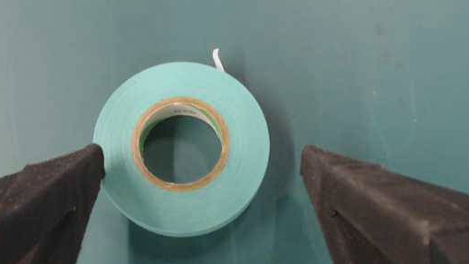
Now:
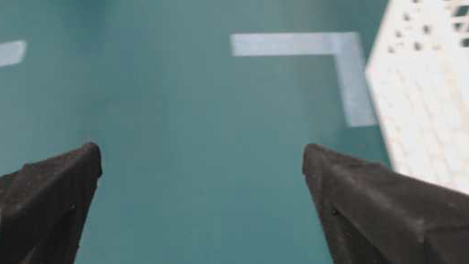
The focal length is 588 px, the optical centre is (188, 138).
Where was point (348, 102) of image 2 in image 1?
out of view
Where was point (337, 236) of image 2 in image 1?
on the gripper
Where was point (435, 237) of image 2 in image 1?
on the gripper
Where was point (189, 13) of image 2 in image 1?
out of view
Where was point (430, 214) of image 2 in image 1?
on the gripper
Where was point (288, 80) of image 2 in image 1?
out of view
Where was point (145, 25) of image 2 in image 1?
out of view
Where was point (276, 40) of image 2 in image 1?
out of view
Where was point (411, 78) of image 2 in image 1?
out of view
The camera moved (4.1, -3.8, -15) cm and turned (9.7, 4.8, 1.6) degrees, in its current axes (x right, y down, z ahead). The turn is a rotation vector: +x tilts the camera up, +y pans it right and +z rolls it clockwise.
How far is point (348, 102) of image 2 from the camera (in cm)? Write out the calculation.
Match in image 1: out of view, so can't triangulate
Estimated depth ≈ 38.6 cm
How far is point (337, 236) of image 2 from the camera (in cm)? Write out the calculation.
Match in image 1: it moves with the camera, so can't triangulate
Estimated depth ≈ 13.1 cm
